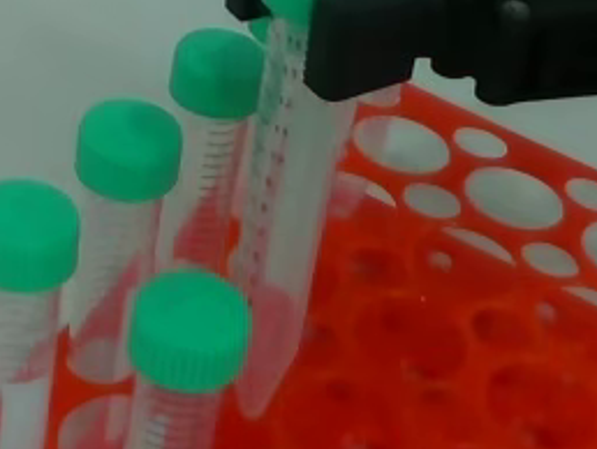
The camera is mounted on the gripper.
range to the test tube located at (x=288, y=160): 26.6 cm
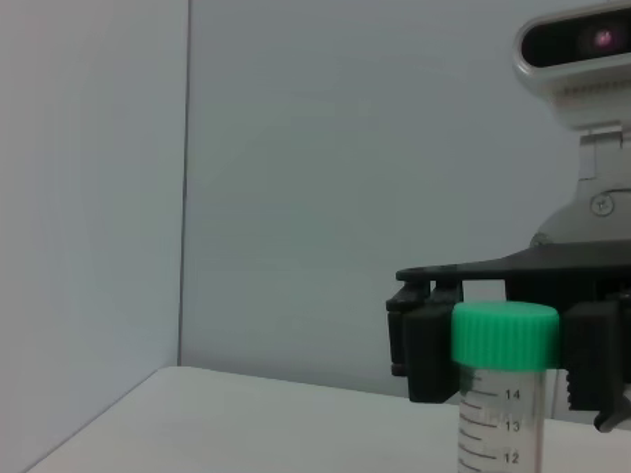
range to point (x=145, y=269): 72.8 cm
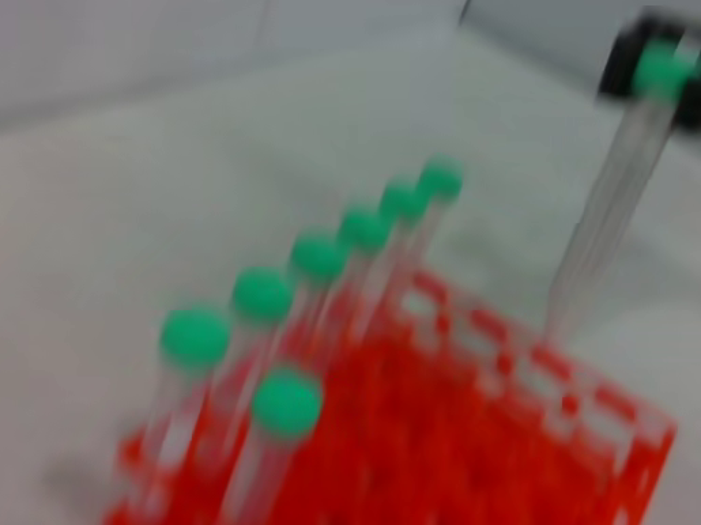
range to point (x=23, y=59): 46.5 cm
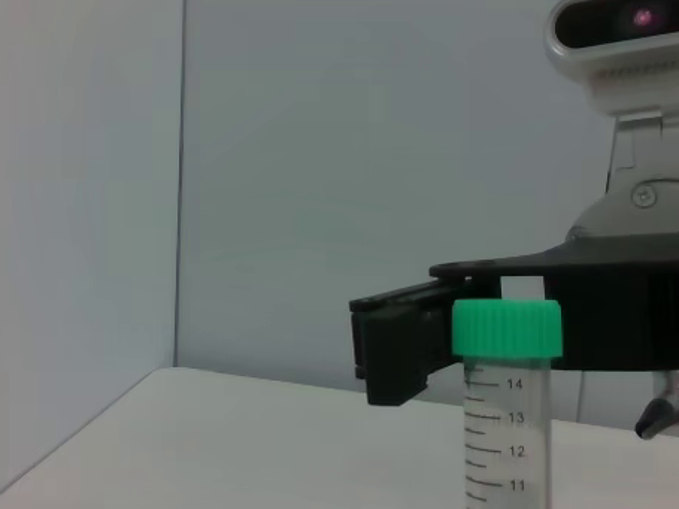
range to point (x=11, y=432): 56.6 cm
